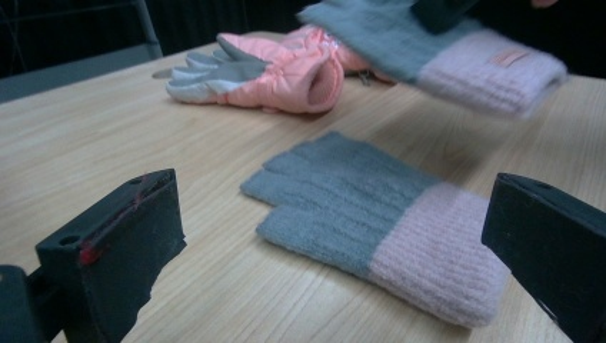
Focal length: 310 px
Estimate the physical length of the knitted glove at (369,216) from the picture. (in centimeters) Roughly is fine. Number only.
15
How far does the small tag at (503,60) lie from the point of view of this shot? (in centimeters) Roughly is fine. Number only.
17
